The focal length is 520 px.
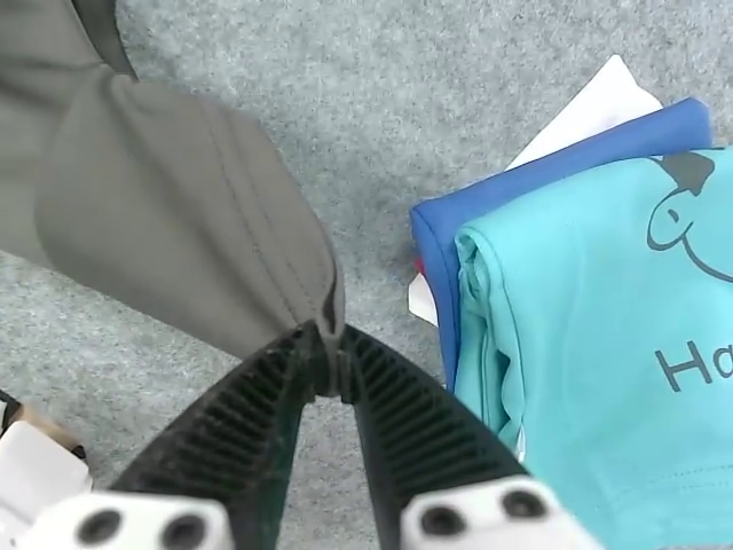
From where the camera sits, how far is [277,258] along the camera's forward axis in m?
0.21

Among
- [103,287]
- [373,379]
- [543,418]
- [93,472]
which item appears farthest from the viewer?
[93,472]

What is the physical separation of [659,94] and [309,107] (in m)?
0.17

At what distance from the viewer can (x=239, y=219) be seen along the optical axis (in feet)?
0.70

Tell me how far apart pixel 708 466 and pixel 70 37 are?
0.32 meters

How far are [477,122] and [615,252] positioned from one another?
0.09m

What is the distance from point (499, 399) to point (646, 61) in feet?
0.58

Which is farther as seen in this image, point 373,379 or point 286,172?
point 286,172

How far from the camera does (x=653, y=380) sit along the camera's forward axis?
22.1 centimetres

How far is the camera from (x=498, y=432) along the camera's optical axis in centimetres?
20.3

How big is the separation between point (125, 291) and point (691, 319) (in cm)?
24.6

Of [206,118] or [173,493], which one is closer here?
[173,493]

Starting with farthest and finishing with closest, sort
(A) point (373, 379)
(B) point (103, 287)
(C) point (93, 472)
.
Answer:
(C) point (93, 472) → (B) point (103, 287) → (A) point (373, 379)

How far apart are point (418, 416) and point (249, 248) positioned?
134 millimetres

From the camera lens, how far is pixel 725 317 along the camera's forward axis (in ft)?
0.74

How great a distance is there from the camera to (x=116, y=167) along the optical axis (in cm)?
21.3

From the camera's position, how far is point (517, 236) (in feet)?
0.59

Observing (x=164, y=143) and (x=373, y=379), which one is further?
(x=164, y=143)

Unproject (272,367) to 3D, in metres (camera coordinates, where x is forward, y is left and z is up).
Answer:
(0.113, 0.019, -0.021)

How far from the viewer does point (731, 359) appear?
224mm

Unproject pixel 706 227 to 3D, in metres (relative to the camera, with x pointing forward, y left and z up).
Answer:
(0.216, -0.144, 0.017)

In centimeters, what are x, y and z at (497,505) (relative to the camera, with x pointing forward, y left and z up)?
(7.7, -2.0, -3.5)

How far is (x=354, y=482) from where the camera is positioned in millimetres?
300
